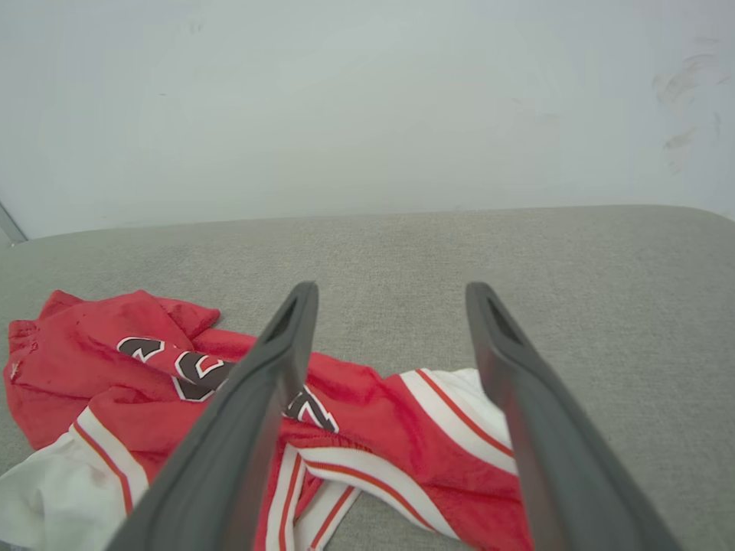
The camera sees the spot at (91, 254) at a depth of 20.6 inches.
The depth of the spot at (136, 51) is 24.6 inches.
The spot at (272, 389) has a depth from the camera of 3.0 inches.
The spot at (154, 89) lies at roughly 25.9 inches from the camera.
